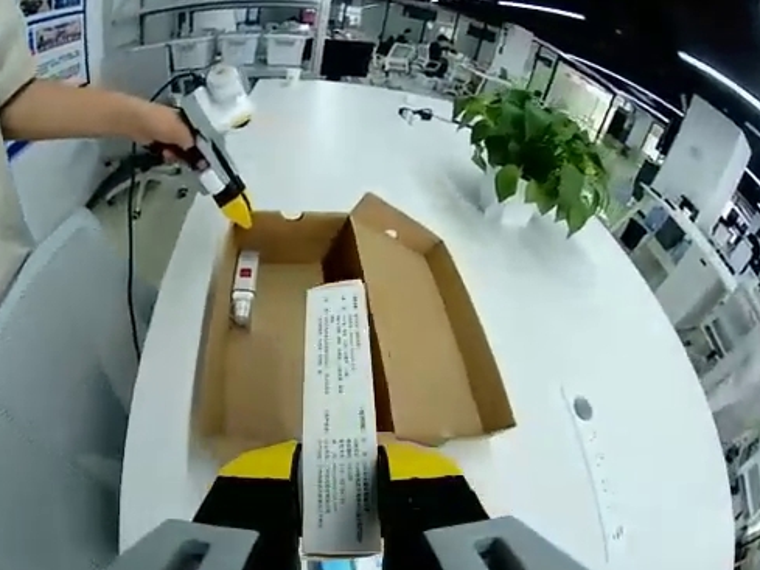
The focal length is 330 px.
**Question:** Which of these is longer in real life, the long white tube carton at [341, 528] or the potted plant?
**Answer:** The potted plant

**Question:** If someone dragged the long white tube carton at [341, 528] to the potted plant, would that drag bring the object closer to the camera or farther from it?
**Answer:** Farther

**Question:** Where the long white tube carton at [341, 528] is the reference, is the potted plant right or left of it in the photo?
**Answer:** Right

